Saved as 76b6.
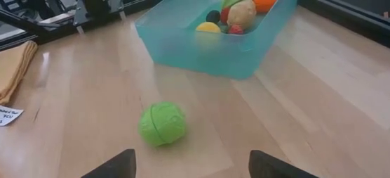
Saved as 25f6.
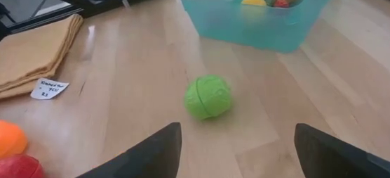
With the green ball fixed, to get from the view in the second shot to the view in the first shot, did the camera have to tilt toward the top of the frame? yes
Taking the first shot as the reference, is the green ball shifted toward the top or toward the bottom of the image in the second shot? toward the top
